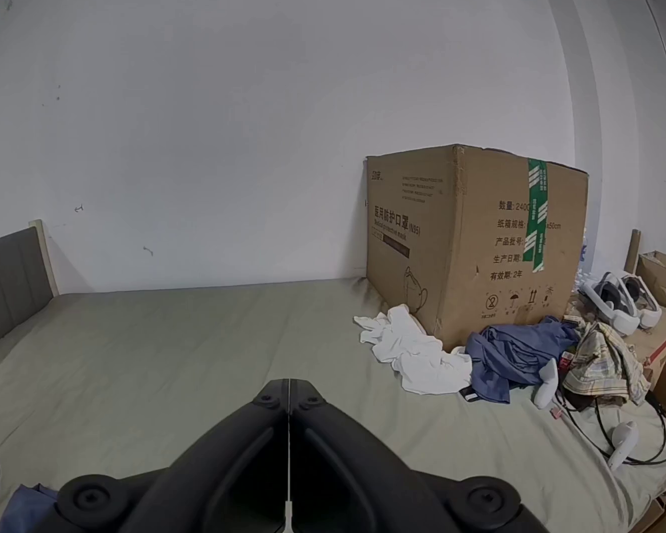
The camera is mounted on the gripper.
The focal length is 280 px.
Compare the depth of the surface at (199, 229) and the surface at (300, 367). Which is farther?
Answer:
surface at (199, 229)
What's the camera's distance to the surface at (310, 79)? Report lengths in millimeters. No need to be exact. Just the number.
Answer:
957
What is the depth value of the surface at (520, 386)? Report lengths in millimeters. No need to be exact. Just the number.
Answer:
533
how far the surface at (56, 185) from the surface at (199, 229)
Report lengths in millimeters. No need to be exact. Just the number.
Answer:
758
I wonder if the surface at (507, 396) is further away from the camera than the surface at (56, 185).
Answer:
No.
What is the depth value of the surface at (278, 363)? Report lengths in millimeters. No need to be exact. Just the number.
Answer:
637
